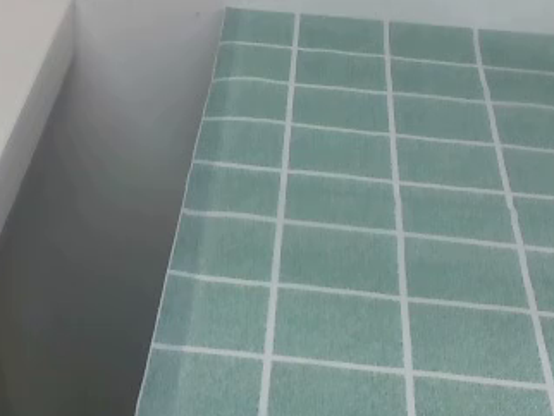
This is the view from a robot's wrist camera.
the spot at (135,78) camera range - 58.0 centimeters.
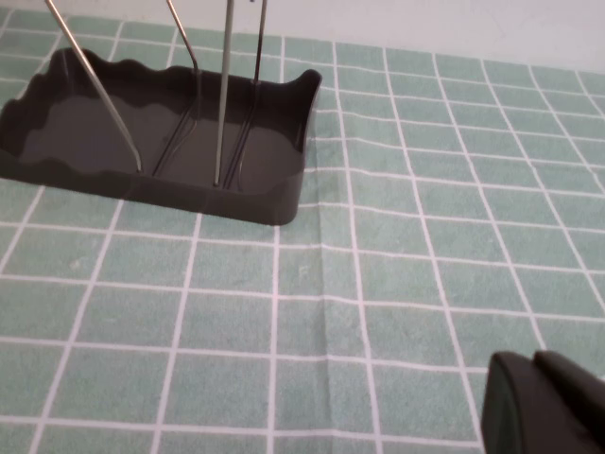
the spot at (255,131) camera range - 43.4 centimeters.
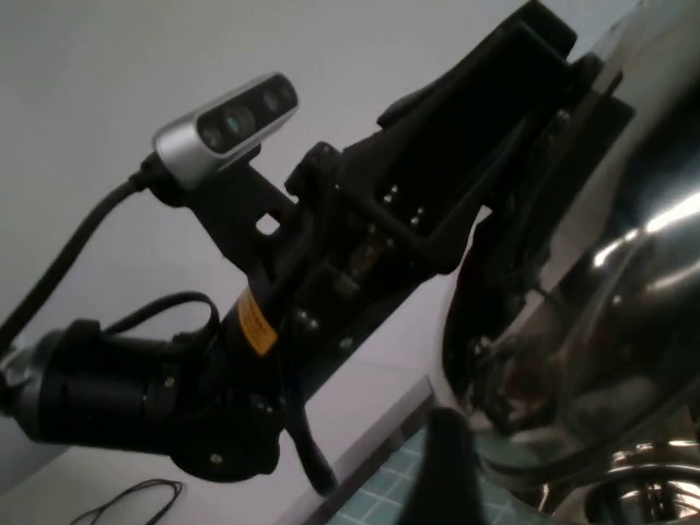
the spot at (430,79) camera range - 73.6 centimeters.
